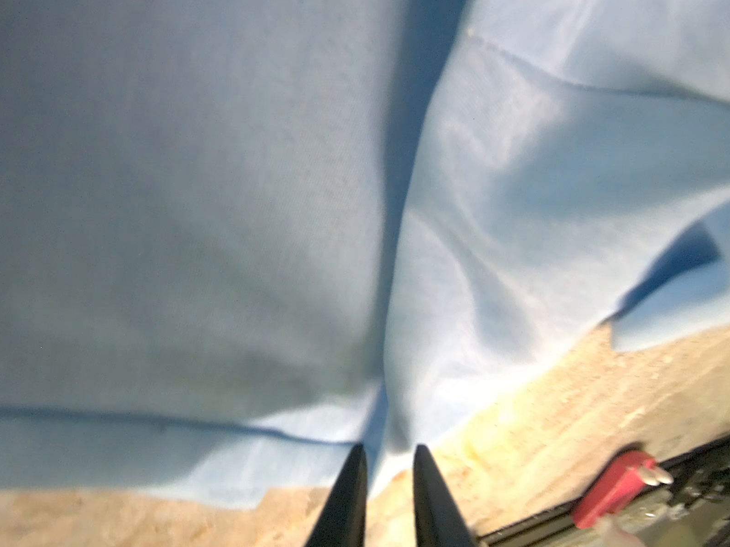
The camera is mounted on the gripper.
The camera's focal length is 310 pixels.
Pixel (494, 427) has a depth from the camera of 15.7cm.
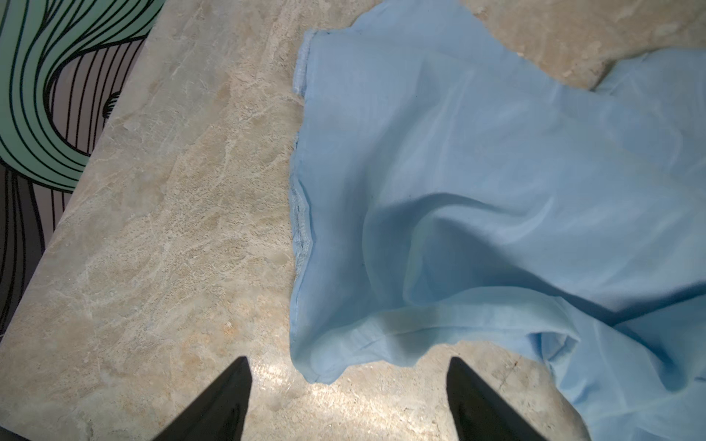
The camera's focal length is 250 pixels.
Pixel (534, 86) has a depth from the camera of 26.4cm.
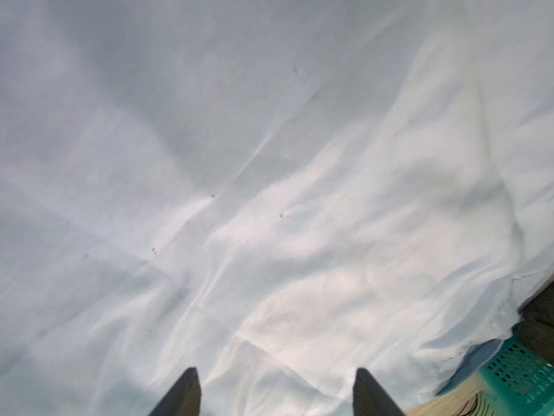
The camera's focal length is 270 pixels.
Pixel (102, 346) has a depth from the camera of 15.7cm.
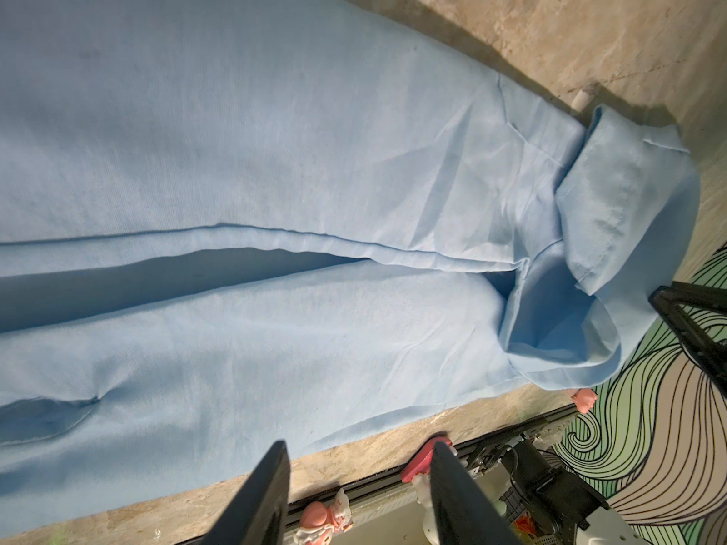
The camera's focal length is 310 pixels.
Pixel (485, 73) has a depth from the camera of 14.2cm.
